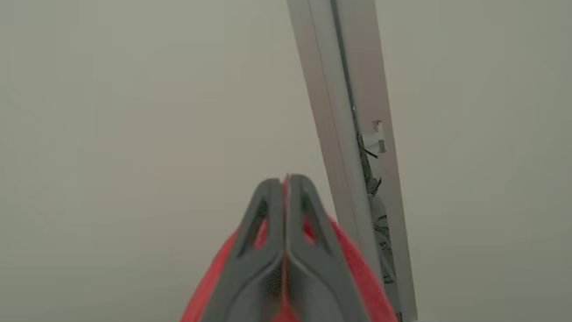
Give me the range from the camera to pixel (91,65).
Options: 76.6 cm | 370.0 cm | 168.3 cm | 34.8 cm
Answer: 34.8 cm
Give me the range from the camera to pixel (274,158).
Options: 15.0 cm | 35.3 cm | 23.0 cm | 9.8 cm
Answer: 35.3 cm
Give me the range from the camera to pixel (238,41).
Options: 31.5 cm | 114.9 cm | 60.1 cm
Answer: 31.5 cm
Give me the range from the camera to pixel (568,65).
Options: 8.8 cm | 31.3 cm | 13.4 cm | 20.5 cm
Answer: 31.3 cm
